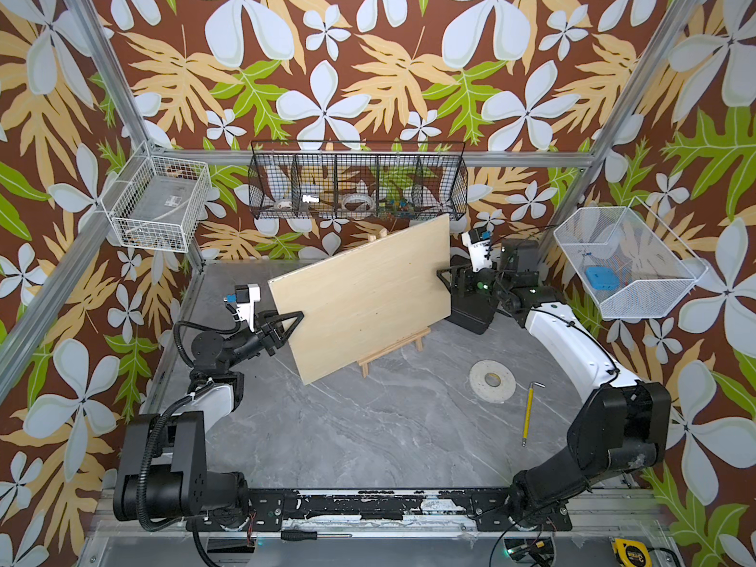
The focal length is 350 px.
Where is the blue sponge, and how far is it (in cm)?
(604, 278), 83.2 cm
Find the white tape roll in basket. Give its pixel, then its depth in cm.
(356, 201), 100.0 cm
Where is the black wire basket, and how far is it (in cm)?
(338, 178), 98.6 cm
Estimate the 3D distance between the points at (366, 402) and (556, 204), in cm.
83.9
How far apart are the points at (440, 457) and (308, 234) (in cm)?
77.4
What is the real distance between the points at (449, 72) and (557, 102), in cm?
28.7
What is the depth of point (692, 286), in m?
0.68
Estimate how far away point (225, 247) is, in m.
1.22
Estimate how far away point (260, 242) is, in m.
1.22
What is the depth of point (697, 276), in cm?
66.8
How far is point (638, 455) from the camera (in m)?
0.46
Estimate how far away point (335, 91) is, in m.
0.83
